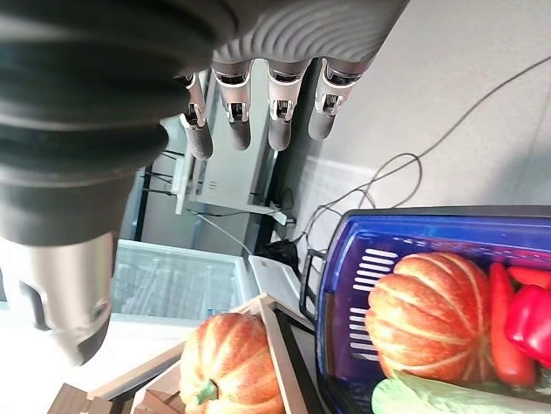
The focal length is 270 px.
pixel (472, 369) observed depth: 38.3 cm
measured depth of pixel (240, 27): 7.3 cm
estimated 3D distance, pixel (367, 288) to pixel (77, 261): 60.1 cm
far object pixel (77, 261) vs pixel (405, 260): Pixel (405, 260)
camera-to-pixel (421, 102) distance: 103.1 cm
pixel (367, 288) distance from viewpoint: 58.7 cm
